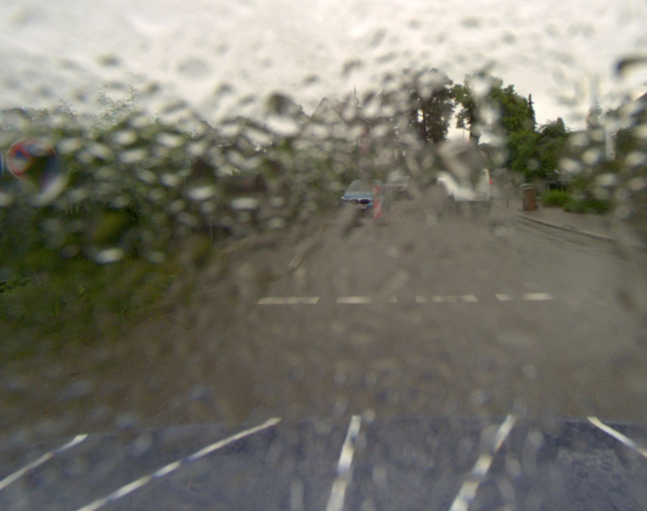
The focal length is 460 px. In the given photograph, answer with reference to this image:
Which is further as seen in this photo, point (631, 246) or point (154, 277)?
point (631, 246)

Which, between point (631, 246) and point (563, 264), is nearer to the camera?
point (563, 264)

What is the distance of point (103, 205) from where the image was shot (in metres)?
6.40

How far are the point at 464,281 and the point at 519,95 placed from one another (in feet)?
260

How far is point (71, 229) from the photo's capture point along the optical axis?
768cm

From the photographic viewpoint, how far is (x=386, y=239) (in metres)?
12.0

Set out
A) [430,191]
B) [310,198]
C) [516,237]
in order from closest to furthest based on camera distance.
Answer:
1. [516,237]
2. [310,198]
3. [430,191]

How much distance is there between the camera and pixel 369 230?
1399cm

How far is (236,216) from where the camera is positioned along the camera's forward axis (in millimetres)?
10734

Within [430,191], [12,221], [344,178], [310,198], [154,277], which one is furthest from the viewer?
[430,191]

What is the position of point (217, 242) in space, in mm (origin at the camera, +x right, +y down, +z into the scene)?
(-2072, -302, 9457)

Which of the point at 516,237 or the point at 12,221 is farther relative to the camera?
the point at 516,237

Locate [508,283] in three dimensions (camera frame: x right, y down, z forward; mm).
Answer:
(2842, 405, 6940)

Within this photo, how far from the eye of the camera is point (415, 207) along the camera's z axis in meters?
22.2

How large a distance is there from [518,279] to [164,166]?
559 cm

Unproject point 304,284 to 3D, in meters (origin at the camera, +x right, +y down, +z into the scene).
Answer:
(-0.27, 0.42, 7.59)

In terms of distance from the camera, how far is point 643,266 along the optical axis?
12.1 m

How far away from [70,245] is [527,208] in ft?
52.3

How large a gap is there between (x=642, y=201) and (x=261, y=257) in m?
10.3

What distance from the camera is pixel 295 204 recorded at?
1678cm

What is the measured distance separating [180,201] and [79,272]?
6.39ft

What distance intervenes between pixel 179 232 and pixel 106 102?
263 cm

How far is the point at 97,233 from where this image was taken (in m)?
8.05
